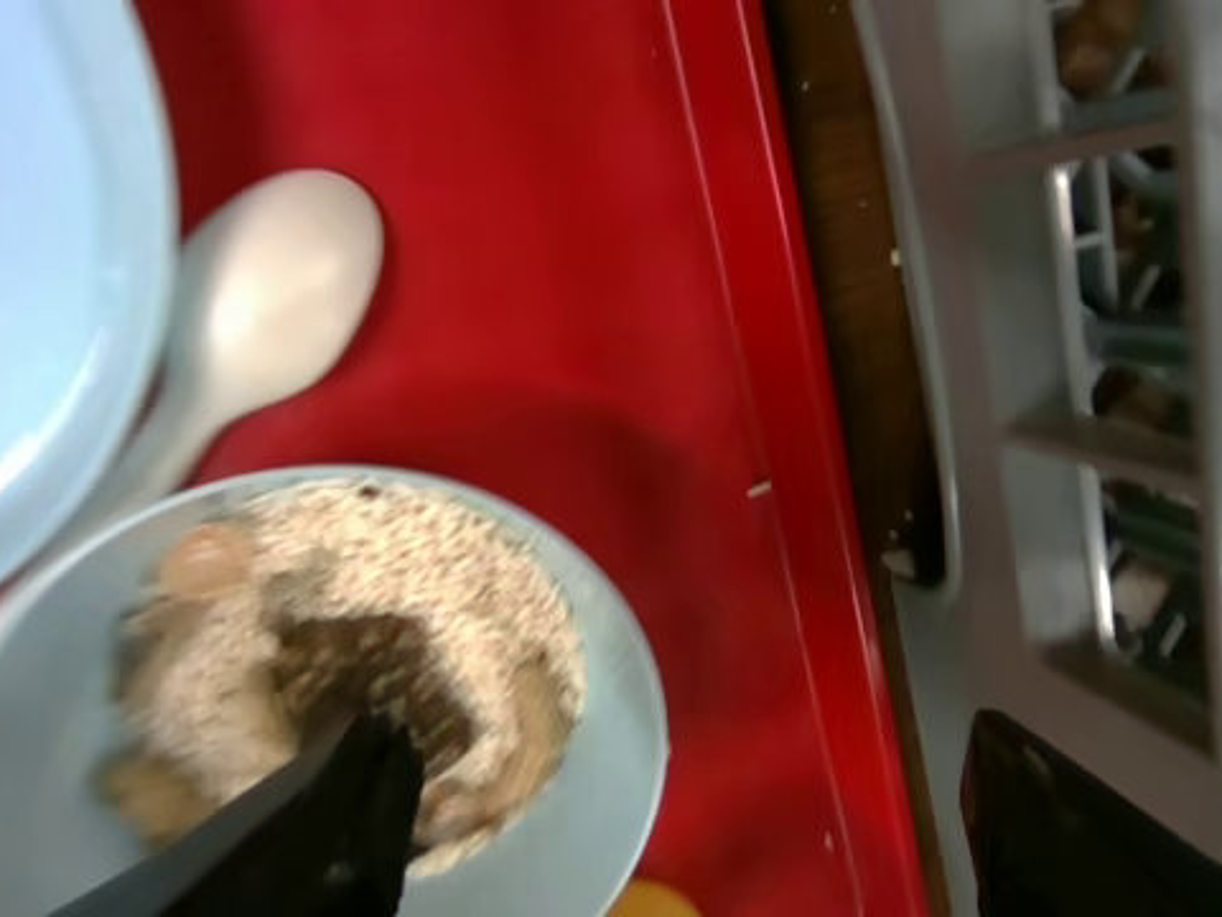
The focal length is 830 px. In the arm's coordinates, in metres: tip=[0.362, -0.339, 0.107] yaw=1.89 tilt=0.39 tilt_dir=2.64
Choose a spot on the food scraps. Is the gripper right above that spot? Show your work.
Food scraps: pixel (362, 599)
Where the gripper would land: (570, 542)
Error right in the image ≈ -0.043 m
Error up in the image ≈ -0.011 m
Image right, in the arm's axes = (cos(yaw), sin(yaw)) = (cos(1.89), sin(1.89)) = (-0.314, 0.949)
Image up, in the arm's axes = (-sin(yaw), cos(yaw)) = (-0.949, -0.314)
Move = error right × image right + error up × image up = -0.043 × (-0.314, 0.949) + (-0.011) × (-0.949, -0.314) = (0.024, -0.037) m
Goal = tip + move = (0.362, -0.339) + (0.024, -0.037) = (0.386, -0.376) m
Length of the move = √(0.024² + (-0.037)²) = 0.044 m
Lined up (within 0.02 m)? 0.044 ≥ 0.02, so no
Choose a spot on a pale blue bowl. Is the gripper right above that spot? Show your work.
Pale blue bowl: pixel (632, 742)
Where the gripper would land: (570, 542)
Error right in the image ≈ 0.012 m
Error up in the image ≈ -0.045 m
Image right, in the arm's axes = (cos(yaw), sin(yaw)) = (cos(1.89), sin(1.89)) = (-0.314, 0.949)
Image up, in the arm's axes = (-sin(yaw), cos(yaw)) = (-0.949, -0.314)
Move = error right × image right + error up × image up = 0.012 × (-0.314, 0.949) + (-0.045) × (-0.949, -0.314) = (0.039, 0.026) m
Goal = tip + move = (0.362, -0.339) + (0.039, 0.026) = (0.401, -0.313) m
Length of the move = √(0.039² + 0.026²) = 0.047 m
Lined up (within 0.02 m)? 0.047 ≥ 0.02, so no
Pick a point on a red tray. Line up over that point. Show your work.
Red tray: pixel (540, 255)
Where the gripper would land: (570, 542)
Error right in the image ≈ -0.002 m
Error up in the image ≈ 0.061 m
Image right, in the arm's axes = (cos(yaw), sin(yaw)) = (cos(1.89), sin(1.89)) = (-0.314, 0.949)
Image up, in the arm's axes = (-sin(yaw), cos(yaw)) = (-0.949, -0.314)
Move = error right × image right + error up × image up = -0.002 × (-0.314, 0.949) + 0.061 × (-0.949, -0.314) = (-0.057, -0.021) m
Goal = tip + move = (0.362, -0.339) + (-0.057, -0.021) = (0.305, -0.360) m
Length of the move = √((-0.057)² + (-0.021)²) = 0.061 m
Lined up to begin with (within 0.02 m)? 0.061 ≥ 0.02, so no
